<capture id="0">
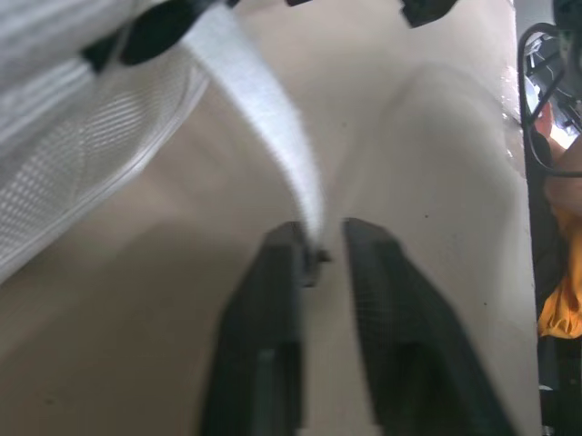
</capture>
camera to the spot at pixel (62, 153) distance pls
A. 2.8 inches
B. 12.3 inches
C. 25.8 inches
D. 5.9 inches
A. 2.8 inches

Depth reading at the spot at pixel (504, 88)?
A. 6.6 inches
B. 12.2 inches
B. 12.2 inches

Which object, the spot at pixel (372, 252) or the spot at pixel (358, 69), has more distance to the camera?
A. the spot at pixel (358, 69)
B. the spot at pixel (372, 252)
A. the spot at pixel (358, 69)

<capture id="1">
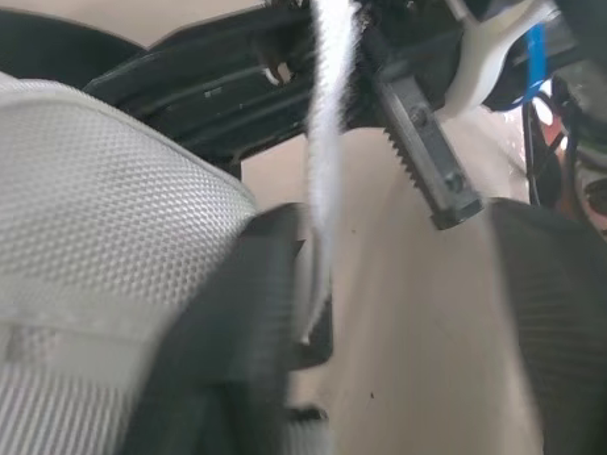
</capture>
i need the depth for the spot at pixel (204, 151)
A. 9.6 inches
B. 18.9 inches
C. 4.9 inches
C. 4.9 inches

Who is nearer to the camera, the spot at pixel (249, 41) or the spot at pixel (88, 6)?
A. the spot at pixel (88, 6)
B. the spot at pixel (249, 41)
B. the spot at pixel (249, 41)

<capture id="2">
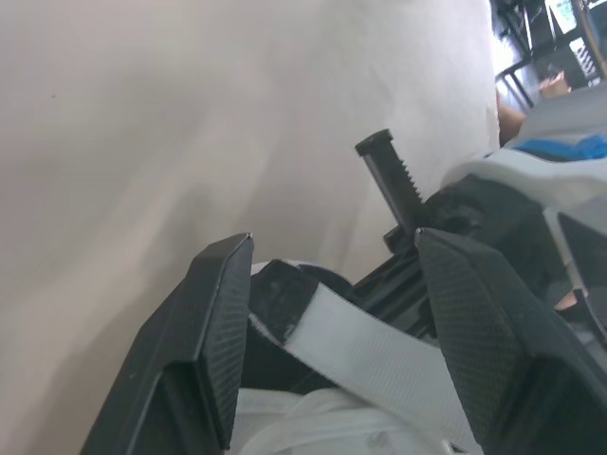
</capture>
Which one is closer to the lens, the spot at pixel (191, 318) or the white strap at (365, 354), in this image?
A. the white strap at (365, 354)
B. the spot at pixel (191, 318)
B. the spot at pixel (191, 318)

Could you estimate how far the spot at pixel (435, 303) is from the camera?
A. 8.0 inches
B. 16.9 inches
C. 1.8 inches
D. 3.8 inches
D. 3.8 inches

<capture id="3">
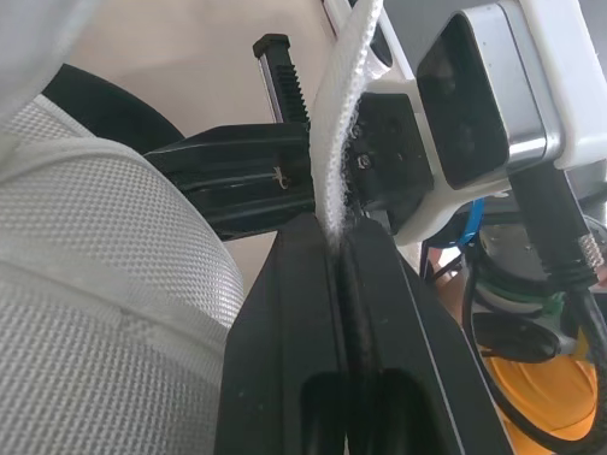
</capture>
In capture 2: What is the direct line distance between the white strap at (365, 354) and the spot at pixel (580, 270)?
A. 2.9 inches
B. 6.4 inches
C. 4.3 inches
A. 2.9 inches

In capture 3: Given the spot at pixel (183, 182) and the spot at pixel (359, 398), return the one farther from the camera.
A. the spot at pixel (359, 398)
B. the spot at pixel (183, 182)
B. the spot at pixel (183, 182)

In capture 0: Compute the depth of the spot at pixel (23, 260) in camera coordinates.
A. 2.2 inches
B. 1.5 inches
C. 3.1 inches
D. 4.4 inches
C. 3.1 inches

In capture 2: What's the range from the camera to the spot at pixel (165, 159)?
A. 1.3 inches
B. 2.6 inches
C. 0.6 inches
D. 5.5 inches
D. 5.5 inches

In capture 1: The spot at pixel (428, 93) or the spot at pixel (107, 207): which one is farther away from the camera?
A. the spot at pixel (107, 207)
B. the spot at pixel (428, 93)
B. the spot at pixel (428, 93)

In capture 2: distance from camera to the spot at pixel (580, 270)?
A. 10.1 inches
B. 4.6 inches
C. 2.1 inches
B. 4.6 inches

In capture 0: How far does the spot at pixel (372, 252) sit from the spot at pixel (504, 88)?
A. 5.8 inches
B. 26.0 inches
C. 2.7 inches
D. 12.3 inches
D. 12.3 inches

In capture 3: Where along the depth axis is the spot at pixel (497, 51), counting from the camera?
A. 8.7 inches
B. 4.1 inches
B. 4.1 inches

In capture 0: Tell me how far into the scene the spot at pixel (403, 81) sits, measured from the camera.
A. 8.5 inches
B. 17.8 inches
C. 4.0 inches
A. 8.5 inches

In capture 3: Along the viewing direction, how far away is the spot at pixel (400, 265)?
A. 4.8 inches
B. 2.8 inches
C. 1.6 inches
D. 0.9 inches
B. 2.8 inches

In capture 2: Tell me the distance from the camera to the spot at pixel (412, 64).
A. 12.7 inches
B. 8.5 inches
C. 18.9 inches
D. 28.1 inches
A. 12.7 inches

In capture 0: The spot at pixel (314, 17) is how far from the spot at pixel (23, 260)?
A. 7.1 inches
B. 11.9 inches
A. 7.1 inches

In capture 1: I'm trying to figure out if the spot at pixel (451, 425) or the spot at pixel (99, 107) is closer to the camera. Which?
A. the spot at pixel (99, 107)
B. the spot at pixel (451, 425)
A. the spot at pixel (99, 107)

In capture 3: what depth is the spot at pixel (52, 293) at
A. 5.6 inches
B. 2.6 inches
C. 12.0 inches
B. 2.6 inches

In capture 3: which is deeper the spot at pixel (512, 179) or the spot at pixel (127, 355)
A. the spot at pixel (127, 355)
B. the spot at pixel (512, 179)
B. the spot at pixel (512, 179)

